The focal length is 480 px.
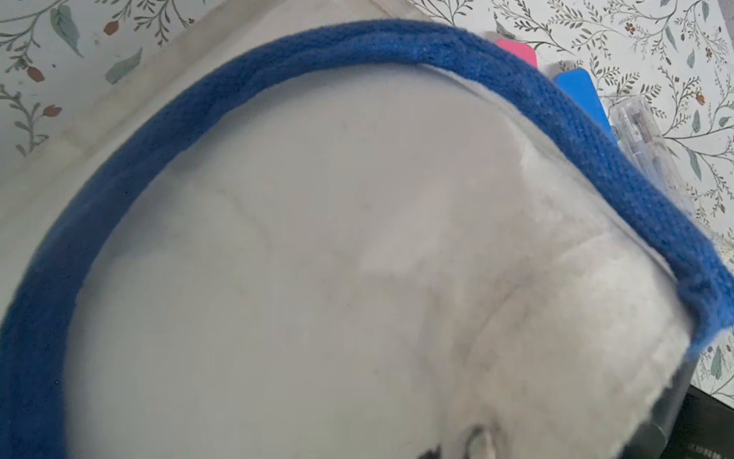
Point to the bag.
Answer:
(289, 300)

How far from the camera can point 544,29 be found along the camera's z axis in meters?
0.46

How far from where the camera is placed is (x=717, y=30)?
0.55 meters

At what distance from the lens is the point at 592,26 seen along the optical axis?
478mm

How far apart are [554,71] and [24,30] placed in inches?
16.12

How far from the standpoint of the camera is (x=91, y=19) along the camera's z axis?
1.132ft

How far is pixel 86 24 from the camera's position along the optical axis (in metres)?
0.34

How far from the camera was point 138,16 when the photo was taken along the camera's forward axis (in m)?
0.35

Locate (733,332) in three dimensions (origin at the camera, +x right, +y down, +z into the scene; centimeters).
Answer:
(41.1, 11.0, 47.7)

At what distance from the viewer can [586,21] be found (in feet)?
1.56

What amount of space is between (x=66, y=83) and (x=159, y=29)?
64 mm

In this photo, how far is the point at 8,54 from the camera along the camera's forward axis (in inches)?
13.00

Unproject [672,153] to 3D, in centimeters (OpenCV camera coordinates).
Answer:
(34.2, -8.0, 48.2)

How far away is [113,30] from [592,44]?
425 mm
